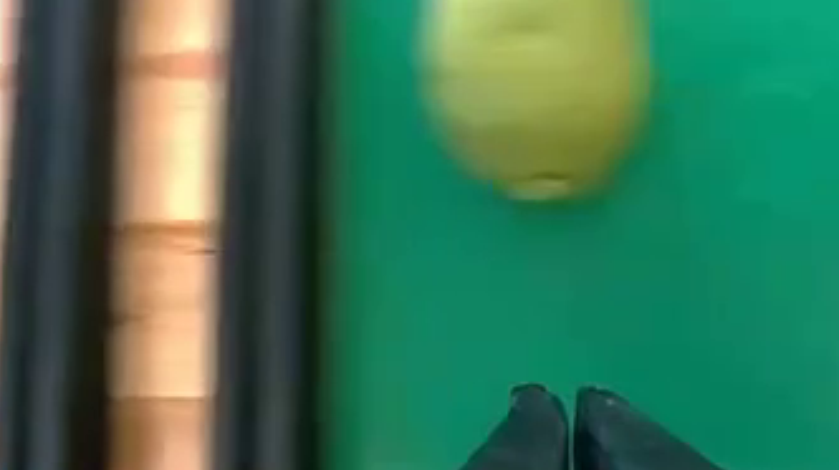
The straight-line distance between the gripper tips and the yellow-green fruit is 3 inches.
